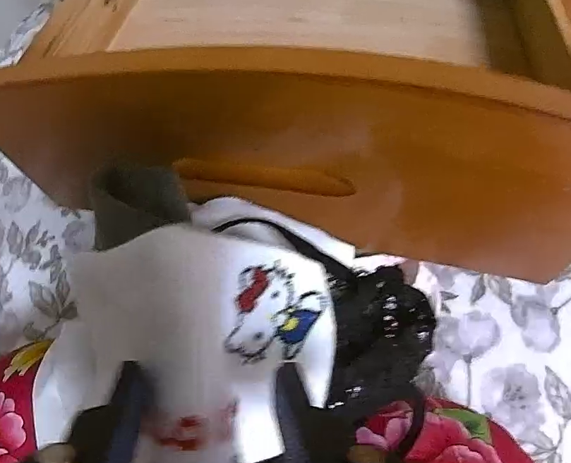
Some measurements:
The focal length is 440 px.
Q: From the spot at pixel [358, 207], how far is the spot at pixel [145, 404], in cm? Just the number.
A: 15.8
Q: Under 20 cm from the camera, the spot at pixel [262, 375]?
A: yes
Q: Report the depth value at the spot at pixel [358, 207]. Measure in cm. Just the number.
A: 23.1
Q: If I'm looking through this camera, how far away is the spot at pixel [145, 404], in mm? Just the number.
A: 107
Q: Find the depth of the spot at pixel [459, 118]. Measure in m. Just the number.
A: 0.156
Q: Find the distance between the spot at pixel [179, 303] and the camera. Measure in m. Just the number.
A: 0.112
